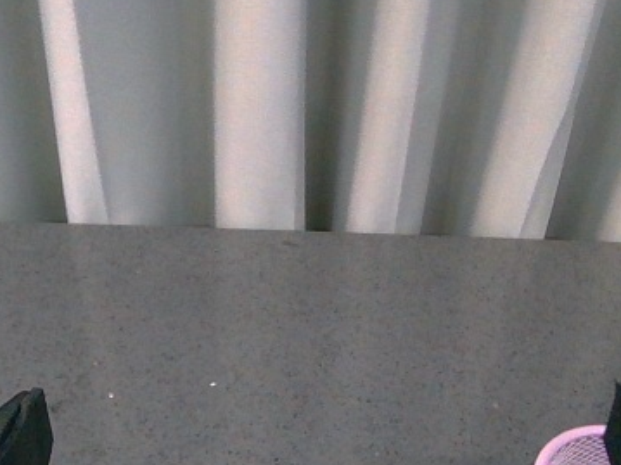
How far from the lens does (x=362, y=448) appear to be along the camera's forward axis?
43.6 cm

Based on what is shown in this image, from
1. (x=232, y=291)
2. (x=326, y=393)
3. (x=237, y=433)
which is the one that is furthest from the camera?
(x=232, y=291)

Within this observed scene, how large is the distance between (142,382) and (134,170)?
0.24 meters

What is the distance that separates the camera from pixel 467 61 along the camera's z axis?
2.123 ft

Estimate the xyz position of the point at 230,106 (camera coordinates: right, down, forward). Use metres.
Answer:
(-0.071, -0.111, 0.612)

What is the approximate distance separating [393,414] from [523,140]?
0.31 m

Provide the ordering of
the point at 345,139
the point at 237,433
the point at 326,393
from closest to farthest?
the point at 237,433 → the point at 326,393 → the point at 345,139

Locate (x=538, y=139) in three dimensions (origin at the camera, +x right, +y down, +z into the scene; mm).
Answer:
(204, -83, 641)

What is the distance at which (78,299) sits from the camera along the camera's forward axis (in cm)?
55.5

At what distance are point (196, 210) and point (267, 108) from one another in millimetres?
146

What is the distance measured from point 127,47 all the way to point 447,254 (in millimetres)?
344

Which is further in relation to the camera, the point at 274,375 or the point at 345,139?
the point at 345,139

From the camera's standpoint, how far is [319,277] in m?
0.61

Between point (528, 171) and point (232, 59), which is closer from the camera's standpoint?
point (232, 59)

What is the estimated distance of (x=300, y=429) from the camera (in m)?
0.45

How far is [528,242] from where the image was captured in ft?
2.28

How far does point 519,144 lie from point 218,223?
292 mm

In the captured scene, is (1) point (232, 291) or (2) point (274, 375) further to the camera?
(1) point (232, 291)

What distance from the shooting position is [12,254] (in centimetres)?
61.2

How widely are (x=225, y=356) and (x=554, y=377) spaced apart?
0.790 feet

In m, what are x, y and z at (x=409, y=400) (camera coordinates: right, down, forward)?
(0.067, 0.116, 0.479)

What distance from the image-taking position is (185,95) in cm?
63.3

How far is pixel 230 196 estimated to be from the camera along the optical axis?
0.66 m
